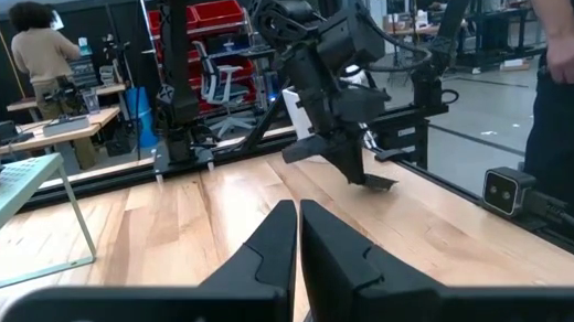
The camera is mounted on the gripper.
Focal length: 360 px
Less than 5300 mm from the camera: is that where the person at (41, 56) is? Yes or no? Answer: yes
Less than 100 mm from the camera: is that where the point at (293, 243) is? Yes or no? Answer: yes
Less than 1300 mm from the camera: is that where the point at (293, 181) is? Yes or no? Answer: yes
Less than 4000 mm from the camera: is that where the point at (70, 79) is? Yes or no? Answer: yes
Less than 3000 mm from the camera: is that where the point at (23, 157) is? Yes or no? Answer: yes
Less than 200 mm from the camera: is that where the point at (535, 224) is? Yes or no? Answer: no
